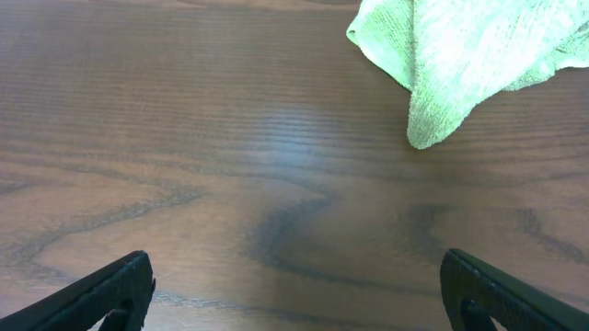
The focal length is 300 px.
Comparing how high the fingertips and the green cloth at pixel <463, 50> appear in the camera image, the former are lower.
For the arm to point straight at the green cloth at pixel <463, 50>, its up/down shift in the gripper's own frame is 5.9cm up.
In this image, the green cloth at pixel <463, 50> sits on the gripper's right.
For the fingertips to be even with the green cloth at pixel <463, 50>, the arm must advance 12.8cm.
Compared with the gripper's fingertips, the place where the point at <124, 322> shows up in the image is lower.
